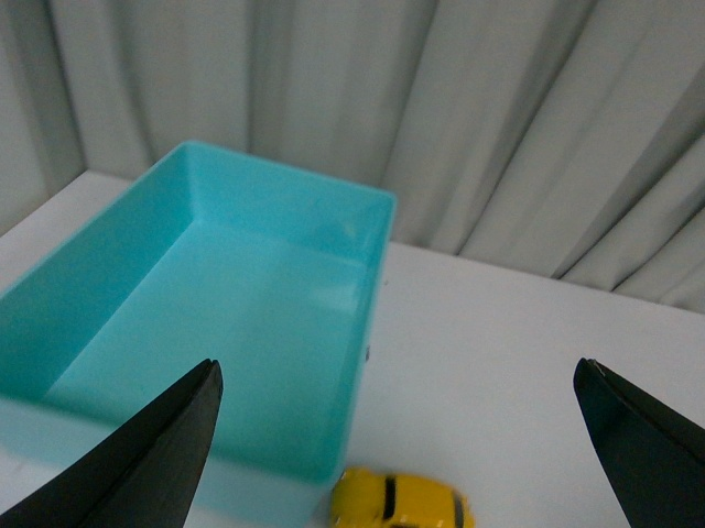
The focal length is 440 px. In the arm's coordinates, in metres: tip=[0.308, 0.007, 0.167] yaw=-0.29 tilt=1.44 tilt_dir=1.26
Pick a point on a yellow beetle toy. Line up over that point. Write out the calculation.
Yellow beetle toy: pixel (402, 501)
Going straight down, the gripper lands: below the picture
Gap right in the picture ≈ 0.071 m
Gap up in the picture ≈ 0.070 m
Picture right, in the arm's axes = (cos(yaw), sin(yaw)) = (cos(-0.29), sin(-0.29)) = (0.958, -0.286)
Picture up, in the arm's axes = (-sin(yaw), cos(yaw)) = (0.286, 0.958)
Move = gap right × picture right + gap up × picture up = 0.071 × (0.958, -0.286) + 0.070 × (0.286, 0.958) = (0.088, 0.047) m
Target = tip + move = (0.308, 0.007) + (0.088, 0.047) = (0.396, 0.054) m
Distance to move = √(0.088² + 0.047²) = 0.100 m
Lined up before the move (within 0.02 m)? 0.100 ≥ 0.02, so no
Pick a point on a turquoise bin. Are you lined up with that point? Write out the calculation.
Turquoise bin: pixel (380, 210)
Going straight down, the gripper lands: below the picture
Gap right in the picture ≈ 0.052 m
Gap up in the picture ≈ 0.346 m
Picture right, in the arm's axes = (cos(yaw), sin(yaw)) = (cos(-0.29), sin(-0.29)) = (0.958, -0.286)
Picture up, in the arm's axes = (-sin(yaw), cos(yaw)) = (0.286, 0.958)
Move = gap right × picture right + gap up × picture up = 0.052 × (0.958, -0.286) + 0.346 × (0.286, 0.958) = (0.149, 0.317) m
Target = tip + move = (0.308, 0.007) + (0.149, 0.317) = (0.457, 0.324) m
Distance to move = √(0.149² + 0.317²) = 0.350 m
Lined up (within 0.02 m)? 0.350 ≥ 0.02, so no
